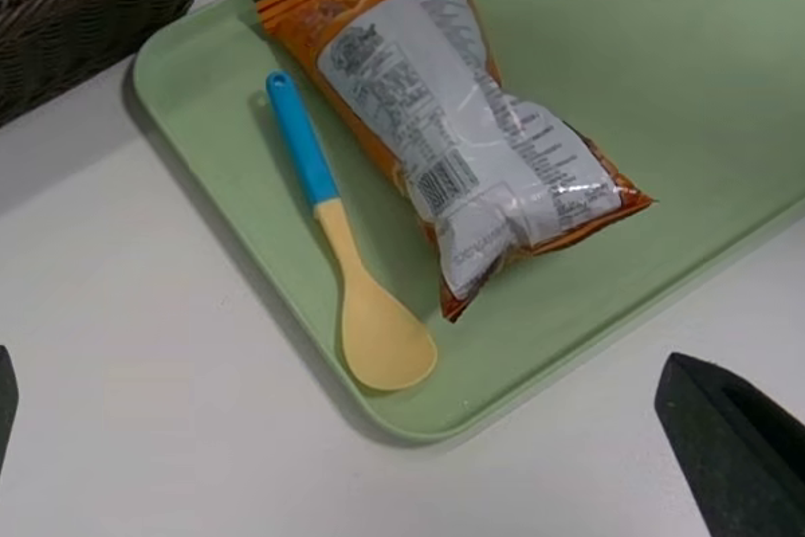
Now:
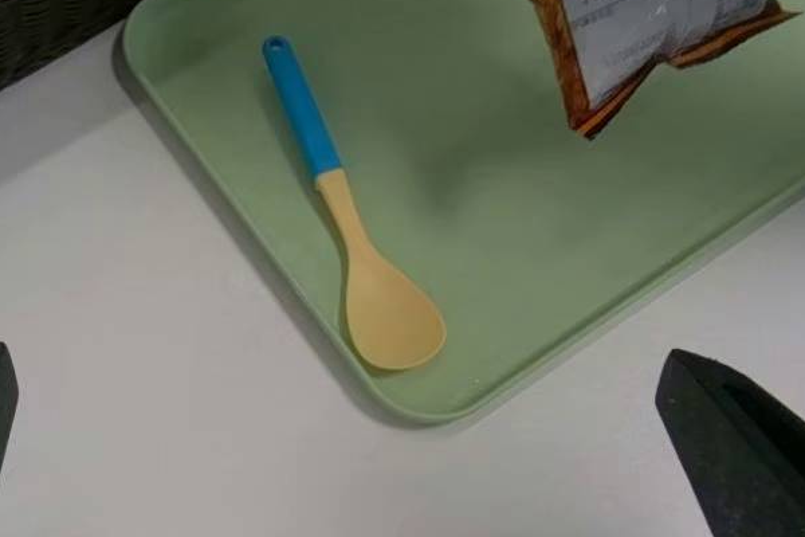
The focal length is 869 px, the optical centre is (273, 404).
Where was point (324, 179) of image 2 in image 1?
[322, 208]
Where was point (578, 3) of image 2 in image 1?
moved
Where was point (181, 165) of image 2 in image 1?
[186, 193]
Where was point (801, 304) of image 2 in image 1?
[777, 333]
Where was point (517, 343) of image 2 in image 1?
[504, 366]
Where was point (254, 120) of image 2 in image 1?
[256, 150]
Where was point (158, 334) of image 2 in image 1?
[162, 353]
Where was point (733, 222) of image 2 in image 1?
[712, 254]
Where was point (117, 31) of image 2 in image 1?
[127, 65]
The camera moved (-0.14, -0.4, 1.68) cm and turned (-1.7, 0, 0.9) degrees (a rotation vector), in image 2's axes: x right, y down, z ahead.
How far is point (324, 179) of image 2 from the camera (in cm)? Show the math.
Same point in image 1: (322, 208)
Lens distortion: small
Corrected for the turn = (322, 208) rotated by (1.7, 0, -0.9) degrees = (319, 180)
Parallax in x = 319 - 324 = -5 px, too small to triangulate
Estimated depth ≈ 40.2 cm
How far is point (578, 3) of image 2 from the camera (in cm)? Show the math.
Same point in image 1: it moved, so can't triangulate
Estimated depth ≈ 30.6 cm
